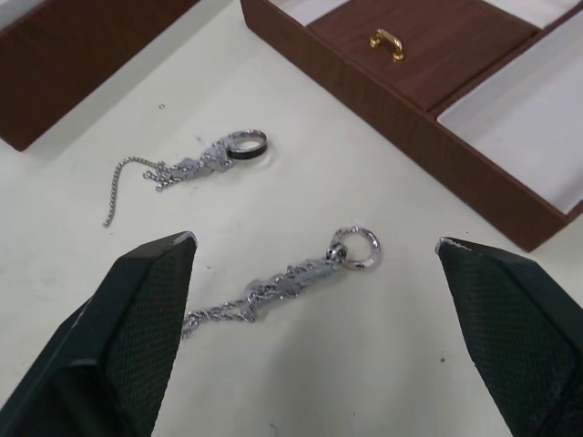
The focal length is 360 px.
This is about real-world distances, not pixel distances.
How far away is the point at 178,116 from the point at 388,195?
12.3 centimetres

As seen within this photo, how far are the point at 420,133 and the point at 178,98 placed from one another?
13.6 centimetres

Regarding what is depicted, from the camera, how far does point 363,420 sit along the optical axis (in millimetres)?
120

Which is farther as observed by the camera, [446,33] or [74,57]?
[74,57]

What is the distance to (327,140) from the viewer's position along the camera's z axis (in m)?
0.180

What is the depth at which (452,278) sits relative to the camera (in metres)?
0.095

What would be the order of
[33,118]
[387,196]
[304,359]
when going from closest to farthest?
1. [304,359]
2. [387,196]
3. [33,118]

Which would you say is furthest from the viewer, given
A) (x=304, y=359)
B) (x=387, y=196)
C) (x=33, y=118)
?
(x=33, y=118)

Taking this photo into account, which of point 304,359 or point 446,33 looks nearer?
point 304,359

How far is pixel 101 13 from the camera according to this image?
0.197 metres

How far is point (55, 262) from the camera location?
162 millimetres

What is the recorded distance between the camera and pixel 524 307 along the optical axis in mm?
67

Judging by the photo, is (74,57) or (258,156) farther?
(74,57)

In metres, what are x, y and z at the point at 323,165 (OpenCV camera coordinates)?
(0.016, -0.026, 0.173)

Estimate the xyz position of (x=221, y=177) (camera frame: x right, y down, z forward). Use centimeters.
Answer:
(-3.4, -2.0, 17.5)

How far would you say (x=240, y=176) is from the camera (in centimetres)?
17.4

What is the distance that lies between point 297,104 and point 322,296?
10.7cm

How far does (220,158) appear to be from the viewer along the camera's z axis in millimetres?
171

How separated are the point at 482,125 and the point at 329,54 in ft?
0.273

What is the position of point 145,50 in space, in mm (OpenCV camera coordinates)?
(-94, -110, 229)

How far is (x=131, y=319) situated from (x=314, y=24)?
0.555ft

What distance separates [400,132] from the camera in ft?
0.539

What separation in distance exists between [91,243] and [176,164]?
54 millimetres
